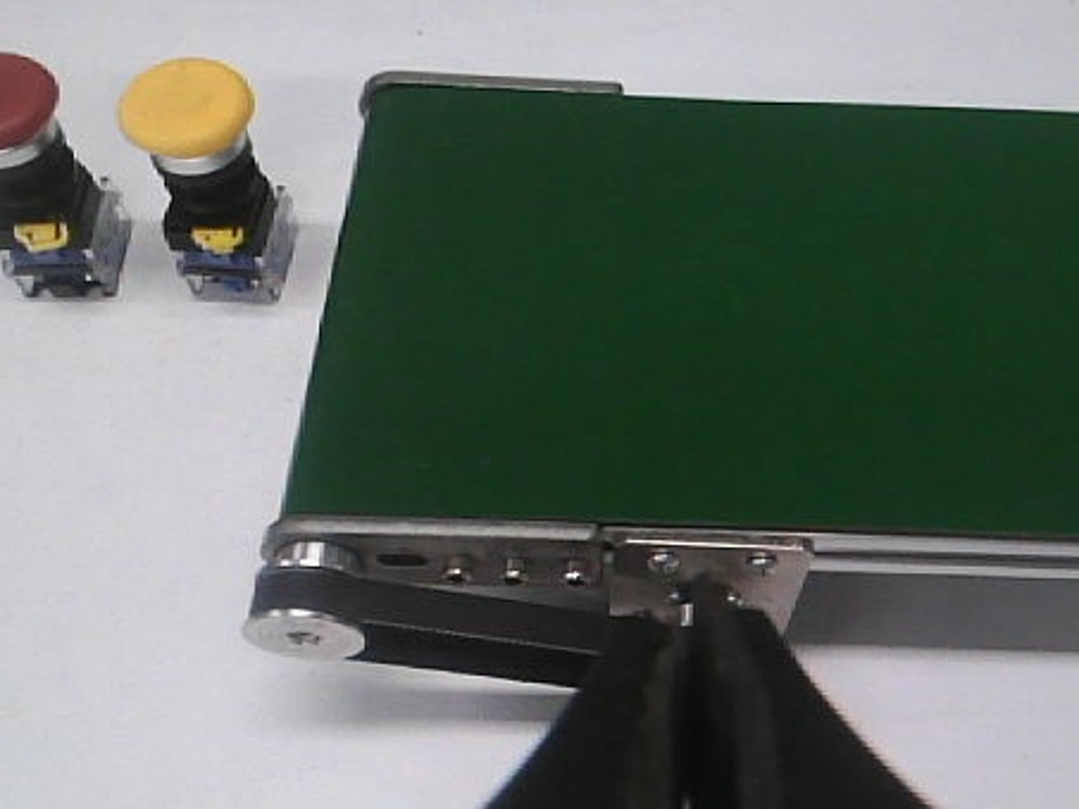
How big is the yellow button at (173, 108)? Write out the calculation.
True size ≈ 3.7 cm
Endpoints: (120, 108), (253, 108)
Size in the image = 253 − 120 = 133 px
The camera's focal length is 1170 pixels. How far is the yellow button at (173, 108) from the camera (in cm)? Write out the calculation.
Distance = focal length × true size / size in the image = 1170 × 3.7 / 133 = 32.5 cm
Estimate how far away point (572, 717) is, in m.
0.089
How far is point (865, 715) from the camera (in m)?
0.336
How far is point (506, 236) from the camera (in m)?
0.333
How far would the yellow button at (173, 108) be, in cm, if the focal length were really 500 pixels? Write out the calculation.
Distance = focal length × true size / size in the image = 500 × 3.7 / 133 = 13.9 cm
